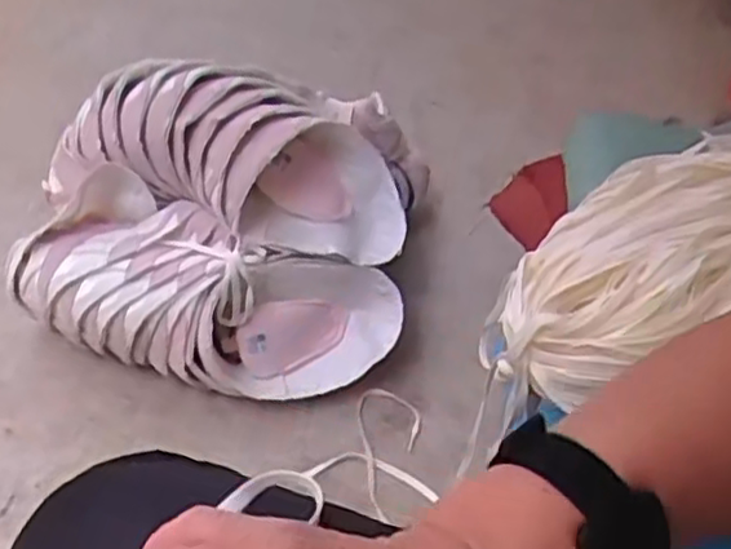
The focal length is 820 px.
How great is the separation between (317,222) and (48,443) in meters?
0.37

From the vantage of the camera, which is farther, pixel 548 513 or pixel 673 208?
pixel 673 208

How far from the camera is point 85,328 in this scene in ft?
2.84

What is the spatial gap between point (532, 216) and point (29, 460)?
1.907ft

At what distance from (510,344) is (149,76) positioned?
0.50 meters

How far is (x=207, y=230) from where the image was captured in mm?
880

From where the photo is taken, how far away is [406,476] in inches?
34.54

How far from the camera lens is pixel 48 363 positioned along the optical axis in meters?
0.91

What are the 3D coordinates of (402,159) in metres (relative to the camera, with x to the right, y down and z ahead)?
(0.049, -0.154, 1.099)

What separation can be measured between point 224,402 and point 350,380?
0.14m

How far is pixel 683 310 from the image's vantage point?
0.58 m

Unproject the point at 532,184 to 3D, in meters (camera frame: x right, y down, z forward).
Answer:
(0.167, -0.090, 0.822)

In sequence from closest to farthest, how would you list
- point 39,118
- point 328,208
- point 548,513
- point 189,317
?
point 548,513
point 189,317
point 328,208
point 39,118

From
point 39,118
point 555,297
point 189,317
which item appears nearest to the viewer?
point 555,297

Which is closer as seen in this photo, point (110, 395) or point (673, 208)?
point (673, 208)

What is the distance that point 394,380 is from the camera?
3.073ft

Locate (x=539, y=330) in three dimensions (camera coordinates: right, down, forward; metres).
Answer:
(0.128, 0.041, 0.605)

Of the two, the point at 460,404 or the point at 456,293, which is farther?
the point at 456,293

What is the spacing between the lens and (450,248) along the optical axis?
3.601 ft

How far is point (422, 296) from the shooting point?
1.04 meters

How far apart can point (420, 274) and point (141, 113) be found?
0.39 m

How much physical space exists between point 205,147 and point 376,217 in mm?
226

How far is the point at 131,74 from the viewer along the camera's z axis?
0.90 metres
